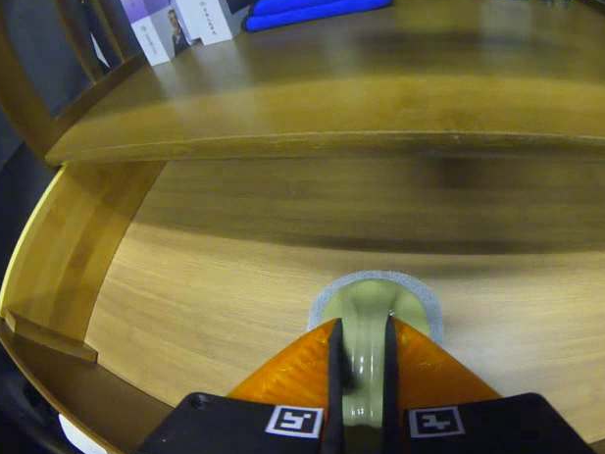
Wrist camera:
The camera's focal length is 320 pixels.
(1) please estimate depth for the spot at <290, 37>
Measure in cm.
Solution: 20.0 cm.
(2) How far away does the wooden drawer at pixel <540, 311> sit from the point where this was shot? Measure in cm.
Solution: 14.7 cm.
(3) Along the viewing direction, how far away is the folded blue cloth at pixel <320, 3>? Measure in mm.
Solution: 209 mm.
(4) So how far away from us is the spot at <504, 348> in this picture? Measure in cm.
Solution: 14.4 cm.
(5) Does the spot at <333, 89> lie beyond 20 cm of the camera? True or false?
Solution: False.
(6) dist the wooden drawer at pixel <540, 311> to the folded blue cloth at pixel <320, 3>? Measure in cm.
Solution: 31.5 cm.
